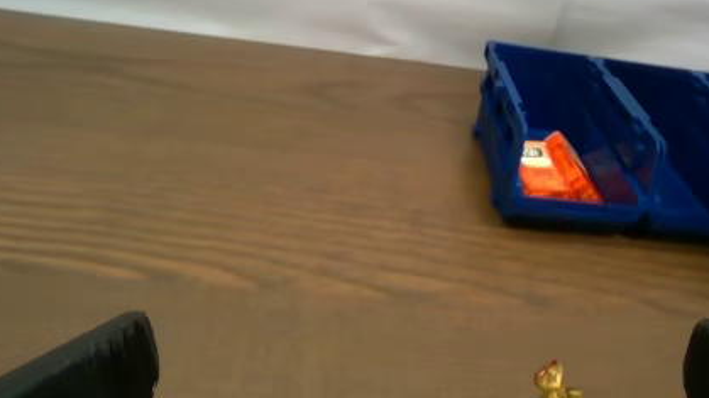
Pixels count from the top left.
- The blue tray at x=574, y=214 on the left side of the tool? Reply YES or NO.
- NO.
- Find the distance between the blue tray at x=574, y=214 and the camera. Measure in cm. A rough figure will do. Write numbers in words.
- Thirty-eight centimetres.
